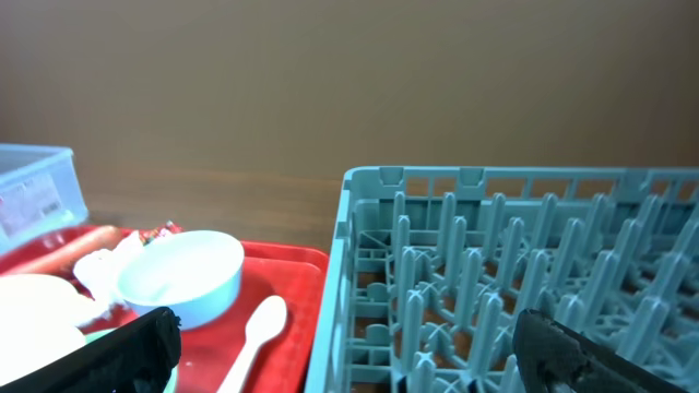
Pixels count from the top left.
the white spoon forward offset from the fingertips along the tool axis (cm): 17.5
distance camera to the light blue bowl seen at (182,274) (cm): 39.0
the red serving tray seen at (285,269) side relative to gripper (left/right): left
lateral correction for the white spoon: left
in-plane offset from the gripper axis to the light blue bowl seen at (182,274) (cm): 18.2 left / 17.1 down
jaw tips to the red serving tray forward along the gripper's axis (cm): 26.7
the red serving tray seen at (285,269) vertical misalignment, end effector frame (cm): 17.8 down
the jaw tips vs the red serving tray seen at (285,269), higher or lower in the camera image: lower
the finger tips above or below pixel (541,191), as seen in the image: below
